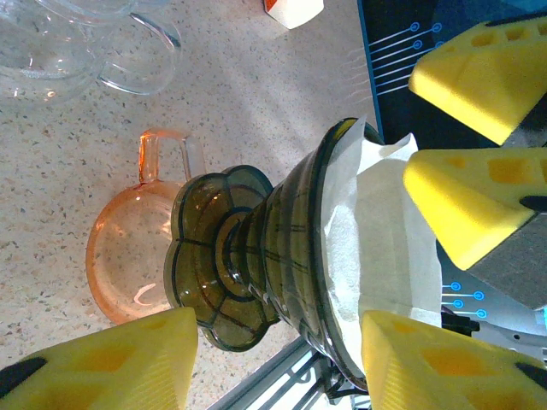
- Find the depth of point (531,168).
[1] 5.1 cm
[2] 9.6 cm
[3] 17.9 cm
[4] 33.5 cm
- [2]
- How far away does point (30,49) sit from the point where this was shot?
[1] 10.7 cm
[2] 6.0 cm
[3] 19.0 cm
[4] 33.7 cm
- [3]
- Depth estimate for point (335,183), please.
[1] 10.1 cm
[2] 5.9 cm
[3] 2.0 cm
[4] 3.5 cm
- [1]
